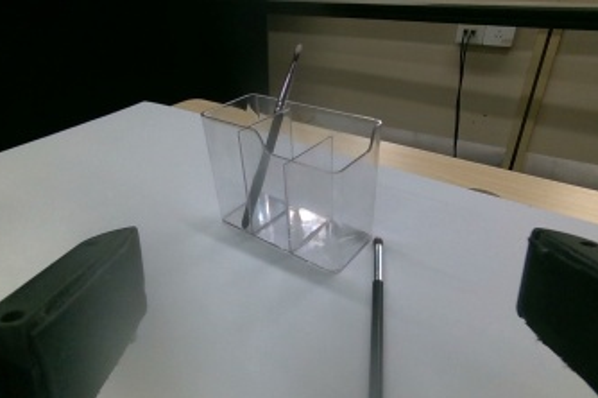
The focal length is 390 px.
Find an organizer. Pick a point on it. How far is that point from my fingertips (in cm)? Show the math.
Where the fingertips would meet: pixel (325, 237), depth ≈ 11.2 cm
Organizer: pixel (310, 216), depth ≈ 27.1 cm
Ahead = object depth - fingertip depth = 27.1 - 11.2 = 15.9 cm
Right of the fingertips ≈ 0.2 cm
Down from the fingertips ≈ -0.5 cm
Distance = sqrt(ahead^2 + right^2 + down^2) = sqrt(15.9^2 + 0.2^2 + (-0.5)^2) = 15.9 cm
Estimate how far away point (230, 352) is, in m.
0.238
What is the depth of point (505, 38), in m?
1.213
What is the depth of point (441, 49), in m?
1.336
